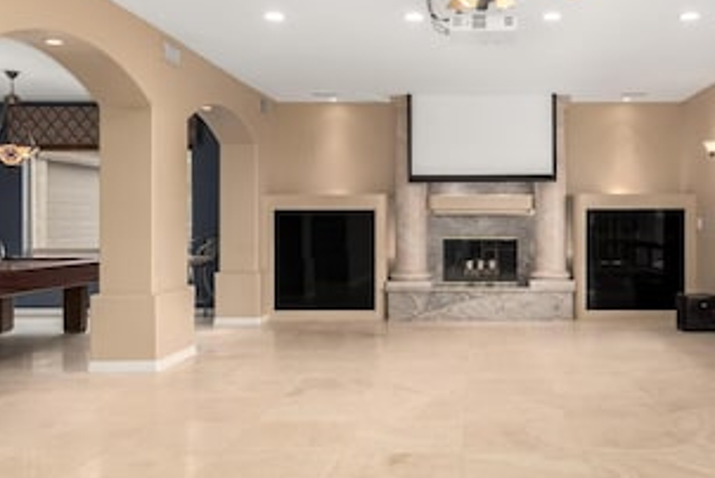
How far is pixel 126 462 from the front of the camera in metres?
4.27

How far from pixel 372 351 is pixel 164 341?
198 cm

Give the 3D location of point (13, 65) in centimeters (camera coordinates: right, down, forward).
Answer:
(-384, -202, 903)

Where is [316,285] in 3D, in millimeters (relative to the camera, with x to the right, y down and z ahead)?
(-497, 618, 10120)

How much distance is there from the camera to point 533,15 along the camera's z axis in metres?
5.85

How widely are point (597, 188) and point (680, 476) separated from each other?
22.8 feet

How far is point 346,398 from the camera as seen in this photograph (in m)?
5.53

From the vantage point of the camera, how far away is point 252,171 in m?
9.97

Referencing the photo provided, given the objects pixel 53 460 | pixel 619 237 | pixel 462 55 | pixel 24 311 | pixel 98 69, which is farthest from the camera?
pixel 24 311

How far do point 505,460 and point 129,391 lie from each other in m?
3.35

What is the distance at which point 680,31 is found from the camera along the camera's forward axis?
607cm

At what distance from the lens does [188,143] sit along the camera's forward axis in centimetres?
745

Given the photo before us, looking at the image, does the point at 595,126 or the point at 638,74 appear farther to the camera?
the point at 595,126

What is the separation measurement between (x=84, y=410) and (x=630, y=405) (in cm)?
387

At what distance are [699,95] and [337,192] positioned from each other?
17.0ft

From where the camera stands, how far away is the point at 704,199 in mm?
8791

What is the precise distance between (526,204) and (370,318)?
2635 mm

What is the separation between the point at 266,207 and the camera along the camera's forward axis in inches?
401

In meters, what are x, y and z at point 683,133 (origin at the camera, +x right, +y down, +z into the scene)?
(4.64, -1.51, 9.56)

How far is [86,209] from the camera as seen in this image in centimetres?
1216

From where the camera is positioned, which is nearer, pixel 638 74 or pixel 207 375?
pixel 207 375

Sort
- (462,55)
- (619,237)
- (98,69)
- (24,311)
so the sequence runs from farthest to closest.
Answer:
(24,311), (619,237), (462,55), (98,69)
